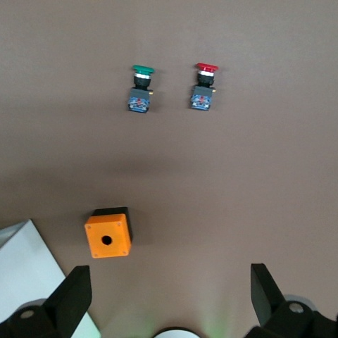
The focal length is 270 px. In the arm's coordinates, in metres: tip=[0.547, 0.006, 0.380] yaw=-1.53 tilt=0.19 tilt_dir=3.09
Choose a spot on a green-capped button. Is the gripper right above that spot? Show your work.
Green-capped button: at (143, 87)
Spot straight below the gripper: (184, 139)
Offset right in the picture ≈ -0.072 m
Offset up in the picture ≈ 0.099 m
Picture right, in the arm's axes = (cos(yaw), sin(yaw)) = (cos(-1.53), sin(-1.53)) = (0.041, -0.999)
Picture up, in the arm's axes = (-sin(yaw), cos(yaw)) = (0.999, 0.041)
Move = offset right × picture right + offset up × picture up = -0.072 × (0.041, -0.999) + 0.099 × (0.999, 0.041) = (0.096, 0.076) m
Goal = tip + move = (0.547, 0.006) + (0.096, 0.076) = (0.643, 0.082) m
Distance to move = √(0.096² + 0.076²) = 0.122 m
Lined up (within 0.02 m)? 0.122 ≥ 0.02, so no
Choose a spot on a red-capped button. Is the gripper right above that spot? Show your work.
Red-capped button: at (202, 86)
Spot straight below the gripper: (184, 139)
Offset right in the picture ≈ 0.034 m
Offset up in the picture ≈ 0.101 m
Picture right, in the arm's axes = (cos(yaw), sin(yaw)) = (cos(-1.53), sin(-1.53)) = (0.041, -0.999)
Picture up, in the arm's axes = (-sin(yaw), cos(yaw)) = (0.999, 0.041)
Move = offset right × picture right + offset up × picture up = 0.034 × (0.041, -0.999) + 0.101 × (0.999, 0.041) = (0.102, -0.030) m
Goal = tip + move = (0.547, 0.006) + (0.102, -0.030) = (0.649, -0.024) m
Distance to move = √(0.102² + (-0.030)²) = 0.106 m
Lined up (within 0.02 m)? 0.106 ≥ 0.02, so no
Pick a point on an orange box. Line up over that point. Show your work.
Orange box: at (107, 235)
Spot straight below the gripper: (184, 139)
Offset right in the picture ≈ -0.150 m
Offset up in the picture ≈ -0.171 m
Picture right, in the arm's axes = (cos(yaw), sin(yaw)) = (cos(-1.53), sin(-1.53)) = (0.041, -0.999)
Picture up, in the arm's axes = (-sin(yaw), cos(yaw)) = (0.999, 0.041)
Move = offset right × picture right + offset up × picture up = -0.150 × (0.041, -0.999) + (-0.171) × (0.999, 0.041) = (-0.177, 0.143) m
Goal = tip + move = (0.547, 0.006) + (-0.177, 0.143) = (0.370, 0.149) m
Distance to move = √((-0.177)² + 0.143²) = 0.228 m
Lined up before the move (within 0.02 m)? 0.228 ≥ 0.02, so no
